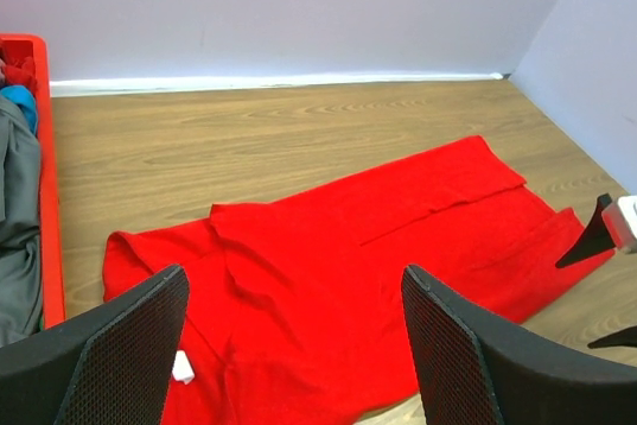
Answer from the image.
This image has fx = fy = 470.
How far should I advance the hand so its fingertips are level with the small white label at x=185, y=372? No need to be exact.
0.07 meters
Horizontal alignment with the small white label at x=185, y=372 requires moving which way, left or right?
left
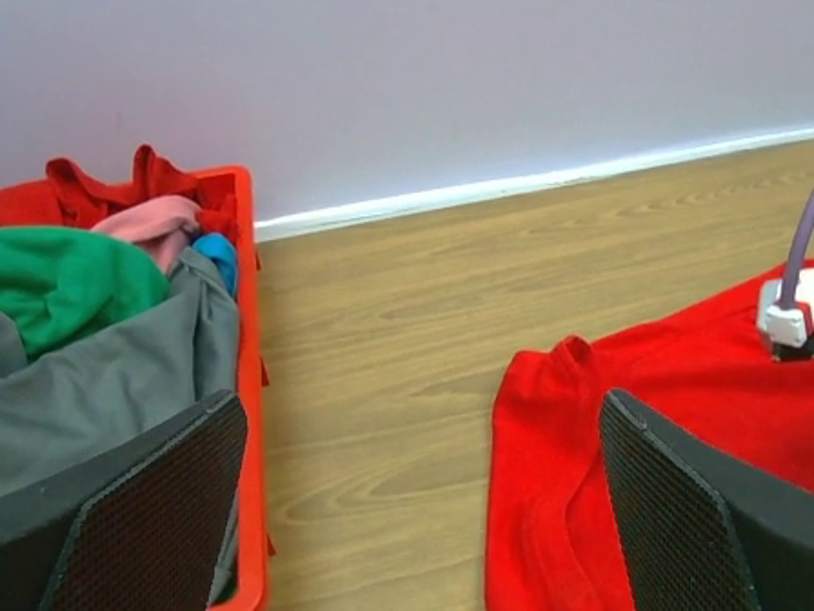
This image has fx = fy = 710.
How far should I advance the hand so its fingertips are level with the red cloth at x=700, y=364? No need to be exact.
0.24 meters
Horizontal alignment with the red cloth at x=700, y=364 requires moving which way, left or right?
right
